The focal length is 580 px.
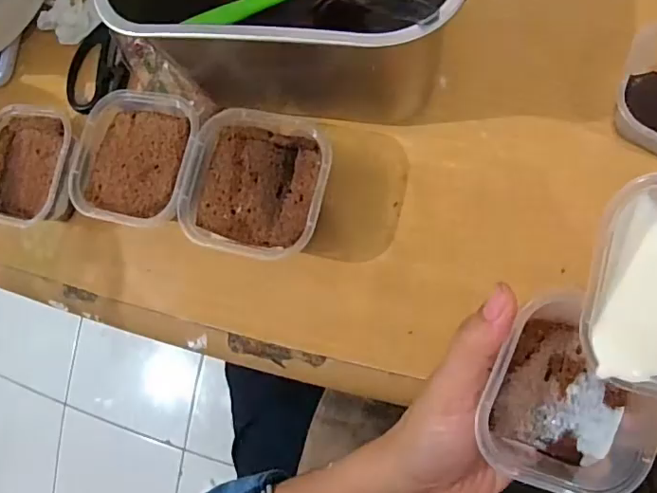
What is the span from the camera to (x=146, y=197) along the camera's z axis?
0.33 metres

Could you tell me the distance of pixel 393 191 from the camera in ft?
1.12

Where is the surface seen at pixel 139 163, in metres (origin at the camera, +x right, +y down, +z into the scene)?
(-0.112, -0.049, 0.330)

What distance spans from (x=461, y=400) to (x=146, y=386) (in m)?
1.00

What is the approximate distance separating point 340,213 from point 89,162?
157mm

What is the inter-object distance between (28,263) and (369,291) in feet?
0.79

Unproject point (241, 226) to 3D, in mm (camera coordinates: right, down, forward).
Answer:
(-47, -11, 312)

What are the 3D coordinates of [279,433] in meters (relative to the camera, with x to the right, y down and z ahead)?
(-0.049, 0.175, 0.531)

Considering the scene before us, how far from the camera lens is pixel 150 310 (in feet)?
1.16

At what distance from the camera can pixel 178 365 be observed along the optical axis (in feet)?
3.61

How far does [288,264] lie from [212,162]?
2.95 inches

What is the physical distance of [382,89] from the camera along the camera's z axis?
0.35 metres

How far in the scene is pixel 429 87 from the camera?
1.127ft

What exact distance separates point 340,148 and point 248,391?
311mm

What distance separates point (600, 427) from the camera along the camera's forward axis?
229 mm

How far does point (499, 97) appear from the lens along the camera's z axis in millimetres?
337

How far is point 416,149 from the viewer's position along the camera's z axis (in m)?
0.34

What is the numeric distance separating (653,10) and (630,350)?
272 millimetres
